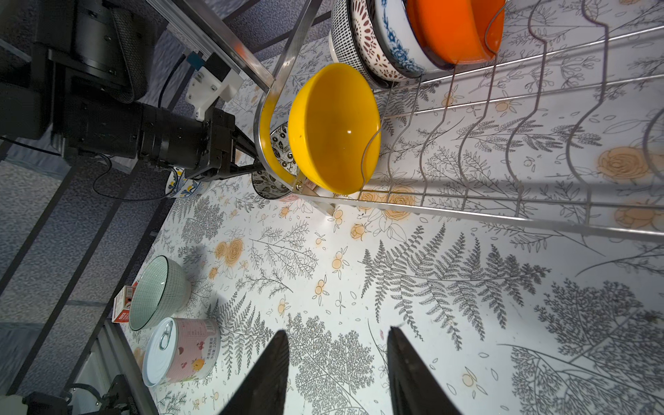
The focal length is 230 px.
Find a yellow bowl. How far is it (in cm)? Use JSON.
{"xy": [333, 118], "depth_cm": 23.2}
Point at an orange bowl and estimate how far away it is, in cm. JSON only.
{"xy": [450, 23], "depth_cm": 17.2}
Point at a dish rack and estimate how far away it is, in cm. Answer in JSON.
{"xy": [439, 175], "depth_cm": 25.0}
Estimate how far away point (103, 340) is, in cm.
55.0
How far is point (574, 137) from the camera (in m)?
0.198
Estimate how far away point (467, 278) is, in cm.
20.3
